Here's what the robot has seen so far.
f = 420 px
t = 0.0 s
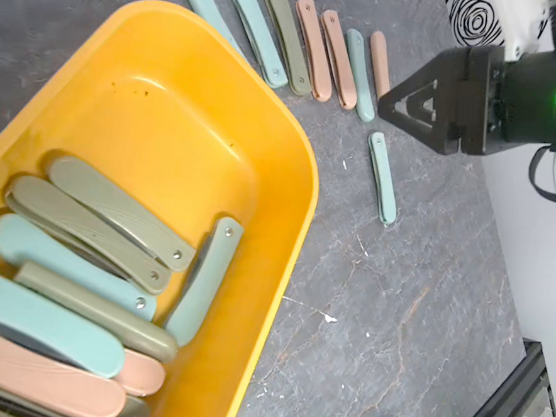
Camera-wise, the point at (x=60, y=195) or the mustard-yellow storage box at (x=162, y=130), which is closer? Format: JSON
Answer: {"answer": "point at (x=60, y=195)"}
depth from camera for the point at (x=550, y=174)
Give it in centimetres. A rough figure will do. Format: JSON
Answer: {"answer_cm": 63}
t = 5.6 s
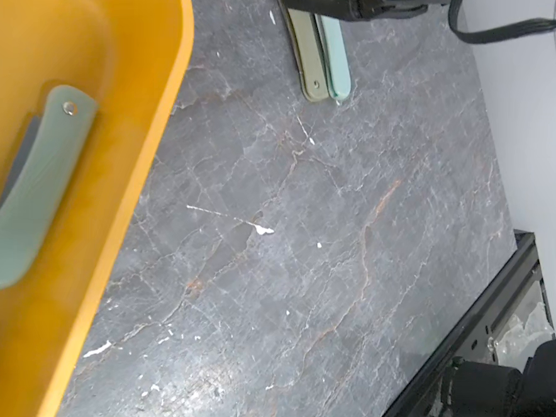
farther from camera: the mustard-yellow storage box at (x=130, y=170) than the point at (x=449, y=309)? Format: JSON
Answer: {"answer": false}
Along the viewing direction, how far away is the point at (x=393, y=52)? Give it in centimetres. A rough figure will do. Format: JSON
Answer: {"answer_cm": 42}
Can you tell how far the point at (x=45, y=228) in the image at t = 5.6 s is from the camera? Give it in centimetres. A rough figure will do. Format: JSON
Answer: {"answer_cm": 20}
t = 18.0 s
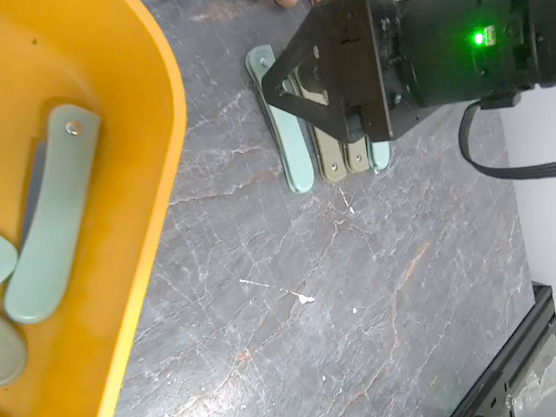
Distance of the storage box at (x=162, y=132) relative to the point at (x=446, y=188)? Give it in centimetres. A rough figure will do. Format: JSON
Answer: {"answer_cm": 35}
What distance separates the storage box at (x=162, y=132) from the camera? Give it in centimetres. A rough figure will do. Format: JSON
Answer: {"answer_cm": 19}
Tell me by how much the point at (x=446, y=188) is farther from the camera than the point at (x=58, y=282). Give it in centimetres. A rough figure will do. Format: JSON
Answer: {"answer_cm": 25}
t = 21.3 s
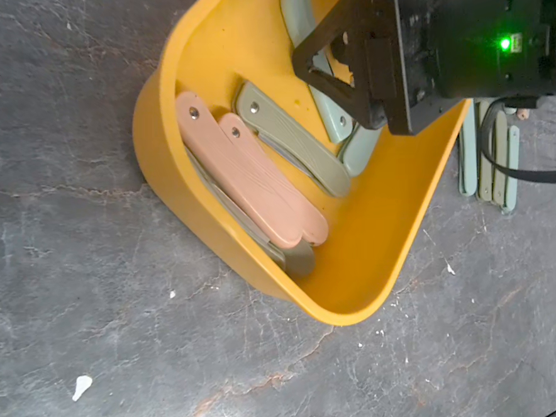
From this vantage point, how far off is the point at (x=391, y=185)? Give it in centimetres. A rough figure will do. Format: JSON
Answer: {"answer_cm": 28}
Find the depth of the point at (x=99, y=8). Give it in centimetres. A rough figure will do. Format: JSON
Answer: {"answer_cm": 21}
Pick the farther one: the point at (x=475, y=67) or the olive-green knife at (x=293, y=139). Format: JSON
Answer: {"answer": "olive-green knife at (x=293, y=139)"}
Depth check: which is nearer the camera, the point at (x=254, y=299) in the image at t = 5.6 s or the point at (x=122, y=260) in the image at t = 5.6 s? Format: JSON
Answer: {"answer": "point at (x=122, y=260) in the image at t = 5.6 s"}
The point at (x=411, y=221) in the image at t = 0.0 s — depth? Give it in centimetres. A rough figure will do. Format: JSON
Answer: {"answer_cm": 50}
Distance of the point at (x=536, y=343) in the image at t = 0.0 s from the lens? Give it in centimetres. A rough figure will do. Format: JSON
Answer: {"answer_cm": 67}
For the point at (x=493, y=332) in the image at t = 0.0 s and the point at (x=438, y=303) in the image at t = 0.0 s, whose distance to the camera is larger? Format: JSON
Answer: {"answer": "point at (x=493, y=332) in the image at t = 0.0 s"}
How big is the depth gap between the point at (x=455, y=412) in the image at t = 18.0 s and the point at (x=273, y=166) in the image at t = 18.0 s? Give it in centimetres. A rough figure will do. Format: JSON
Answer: {"answer_cm": 12}
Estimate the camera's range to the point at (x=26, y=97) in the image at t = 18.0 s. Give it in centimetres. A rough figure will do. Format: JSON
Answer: {"answer_cm": 21}
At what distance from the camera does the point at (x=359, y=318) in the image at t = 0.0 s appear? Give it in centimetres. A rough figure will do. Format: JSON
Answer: {"answer_cm": 41}
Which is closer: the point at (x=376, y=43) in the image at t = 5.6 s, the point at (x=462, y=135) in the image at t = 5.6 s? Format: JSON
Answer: {"answer": "point at (x=376, y=43) in the image at t = 5.6 s"}
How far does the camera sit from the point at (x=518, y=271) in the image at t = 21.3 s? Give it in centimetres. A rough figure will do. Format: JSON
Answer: {"answer_cm": 50}
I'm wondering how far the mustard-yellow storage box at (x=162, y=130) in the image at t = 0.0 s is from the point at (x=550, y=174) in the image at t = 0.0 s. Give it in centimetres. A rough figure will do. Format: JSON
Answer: {"answer_cm": 60}
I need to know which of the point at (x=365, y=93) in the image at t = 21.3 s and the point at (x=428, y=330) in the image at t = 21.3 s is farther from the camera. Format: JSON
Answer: {"answer": "point at (x=428, y=330) in the image at t = 21.3 s"}
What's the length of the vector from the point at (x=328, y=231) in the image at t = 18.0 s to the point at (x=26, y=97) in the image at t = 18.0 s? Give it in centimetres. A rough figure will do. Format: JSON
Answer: {"answer_cm": 21}
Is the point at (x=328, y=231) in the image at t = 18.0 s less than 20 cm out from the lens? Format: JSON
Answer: {"answer": false}
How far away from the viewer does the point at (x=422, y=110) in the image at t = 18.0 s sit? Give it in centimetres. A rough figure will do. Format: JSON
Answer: {"answer_cm": 22}
